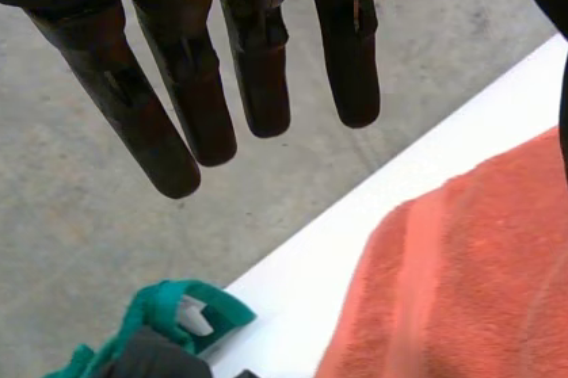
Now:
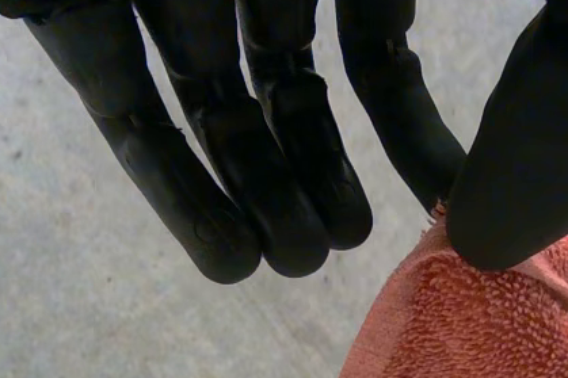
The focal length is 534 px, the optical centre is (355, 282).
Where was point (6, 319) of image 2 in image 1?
out of view
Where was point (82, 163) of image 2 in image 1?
out of view
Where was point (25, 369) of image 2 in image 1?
out of view
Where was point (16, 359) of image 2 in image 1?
out of view
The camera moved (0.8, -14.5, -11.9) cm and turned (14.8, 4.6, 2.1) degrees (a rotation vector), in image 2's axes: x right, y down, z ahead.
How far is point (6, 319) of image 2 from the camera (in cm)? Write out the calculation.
Same point in image 1: out of view, so can't triangulate
Estimated depth ~ 59.0 cm
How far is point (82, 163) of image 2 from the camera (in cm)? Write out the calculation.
Same point in image 1: out of view, so can't triangulate
Estimated depth ~ 62.9 cm
